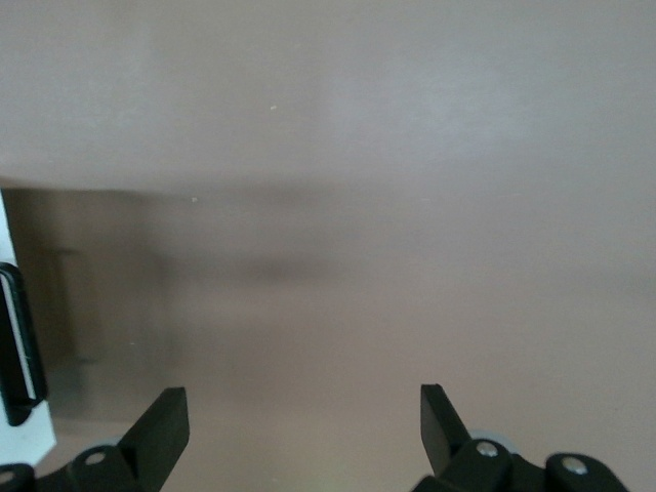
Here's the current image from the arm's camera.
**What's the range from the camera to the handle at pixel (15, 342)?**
40.6cm

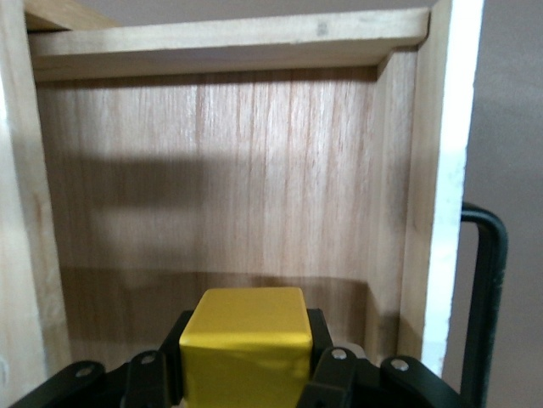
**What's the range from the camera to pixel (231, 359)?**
11.7cm

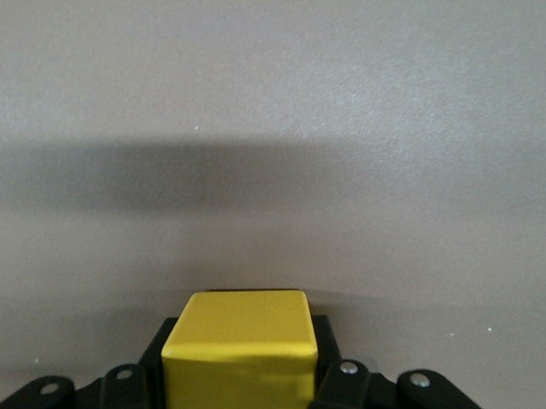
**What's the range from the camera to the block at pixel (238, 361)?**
12.1cm

